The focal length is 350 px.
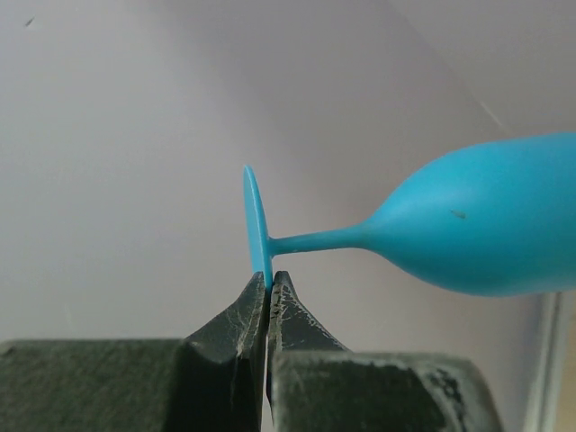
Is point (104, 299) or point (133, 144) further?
point (133, 144)

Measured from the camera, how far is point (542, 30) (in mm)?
417

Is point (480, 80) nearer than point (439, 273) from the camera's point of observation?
No

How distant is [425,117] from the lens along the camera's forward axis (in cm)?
46.6

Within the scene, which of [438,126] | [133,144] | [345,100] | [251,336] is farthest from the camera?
[438,126]

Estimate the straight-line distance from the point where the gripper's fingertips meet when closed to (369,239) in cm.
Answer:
4.4

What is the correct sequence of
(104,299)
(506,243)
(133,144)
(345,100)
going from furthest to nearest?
1. (345,100)
2. (133,144)
3. (104,299)
4. (506,243)

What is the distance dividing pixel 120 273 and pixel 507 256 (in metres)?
0.267

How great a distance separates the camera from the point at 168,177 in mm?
304

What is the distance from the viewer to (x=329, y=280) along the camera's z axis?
36.5 cm

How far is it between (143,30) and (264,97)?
122mm

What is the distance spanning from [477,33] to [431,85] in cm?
7.9

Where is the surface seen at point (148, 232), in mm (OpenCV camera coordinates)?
(-121, 11, 292)

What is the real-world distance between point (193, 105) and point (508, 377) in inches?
21.81

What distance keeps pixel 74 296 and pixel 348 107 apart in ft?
1.072

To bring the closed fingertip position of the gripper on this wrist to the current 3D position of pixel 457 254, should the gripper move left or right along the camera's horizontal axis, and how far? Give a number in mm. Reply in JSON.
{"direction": "right", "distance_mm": 73}

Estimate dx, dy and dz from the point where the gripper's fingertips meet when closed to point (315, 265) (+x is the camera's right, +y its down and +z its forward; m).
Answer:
(0.032, 0.022, 0.210)

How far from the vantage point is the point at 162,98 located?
0.309 metres

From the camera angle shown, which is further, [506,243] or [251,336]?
[506,243]

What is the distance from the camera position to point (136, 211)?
290mm

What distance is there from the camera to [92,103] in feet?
0.938

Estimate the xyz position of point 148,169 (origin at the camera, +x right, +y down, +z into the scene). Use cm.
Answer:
(-12.3, -4.2, 29.8)

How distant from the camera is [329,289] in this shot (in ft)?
1.194

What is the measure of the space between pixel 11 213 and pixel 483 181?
307 mm

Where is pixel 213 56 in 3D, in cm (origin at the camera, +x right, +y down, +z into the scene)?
(-7.5, -15.6, 33.3)

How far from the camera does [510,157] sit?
5.51 inches

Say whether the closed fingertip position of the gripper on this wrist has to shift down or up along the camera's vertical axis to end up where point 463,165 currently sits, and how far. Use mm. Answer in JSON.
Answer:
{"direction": "up", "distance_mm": 47}
